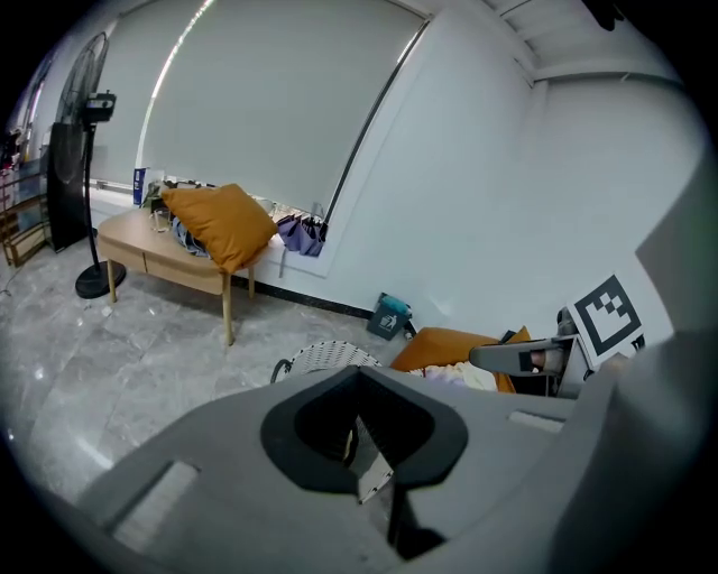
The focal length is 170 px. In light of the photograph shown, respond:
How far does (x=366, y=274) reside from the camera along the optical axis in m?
1.192

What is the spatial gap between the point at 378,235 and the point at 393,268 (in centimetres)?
27.0

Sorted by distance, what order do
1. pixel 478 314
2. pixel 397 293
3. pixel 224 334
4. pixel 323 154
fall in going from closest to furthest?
pixel 224 334 < pixel 323 154 < pixel 478 314 < pixel 397 293

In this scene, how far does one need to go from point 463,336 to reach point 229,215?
105.8 cm

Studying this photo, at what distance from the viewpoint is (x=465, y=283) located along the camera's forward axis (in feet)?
3.860

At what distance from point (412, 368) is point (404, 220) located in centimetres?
85.2

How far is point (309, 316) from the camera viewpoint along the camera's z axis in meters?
1.162

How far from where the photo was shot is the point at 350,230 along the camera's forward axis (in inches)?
39.92

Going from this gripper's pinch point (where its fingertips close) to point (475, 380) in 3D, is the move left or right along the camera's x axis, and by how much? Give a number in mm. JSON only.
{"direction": "right", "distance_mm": 490}

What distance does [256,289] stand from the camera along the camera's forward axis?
111.2cm

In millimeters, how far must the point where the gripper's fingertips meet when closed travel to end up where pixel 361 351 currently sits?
480

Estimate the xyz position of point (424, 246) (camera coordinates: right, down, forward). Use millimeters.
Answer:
(476, -271, 1132)

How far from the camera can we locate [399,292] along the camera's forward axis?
1317 millimetres

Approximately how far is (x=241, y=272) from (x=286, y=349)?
596 mm

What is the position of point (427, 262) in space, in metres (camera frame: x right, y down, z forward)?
(0.531, -0.162, 1.208)

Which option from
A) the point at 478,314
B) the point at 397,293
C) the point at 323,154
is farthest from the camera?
the point at 397,293

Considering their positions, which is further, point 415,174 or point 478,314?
point 478,314

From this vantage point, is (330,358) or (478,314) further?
(478,314)

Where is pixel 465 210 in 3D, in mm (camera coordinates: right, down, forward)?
(760, -524, 1021)

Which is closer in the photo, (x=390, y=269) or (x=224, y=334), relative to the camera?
(x=224, y=334)

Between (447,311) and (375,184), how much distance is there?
41.84 inches

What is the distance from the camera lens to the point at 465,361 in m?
0.664

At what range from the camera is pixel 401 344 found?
1.311 metres

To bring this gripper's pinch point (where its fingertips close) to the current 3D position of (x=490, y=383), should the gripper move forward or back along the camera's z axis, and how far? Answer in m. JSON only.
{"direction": "forward", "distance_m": 0.437}

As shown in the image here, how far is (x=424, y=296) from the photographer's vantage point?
137.7 cm

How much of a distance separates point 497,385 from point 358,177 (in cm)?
124.1

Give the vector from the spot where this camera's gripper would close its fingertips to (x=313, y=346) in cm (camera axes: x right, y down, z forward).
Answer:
(-14.1, 13.9, 38.4)
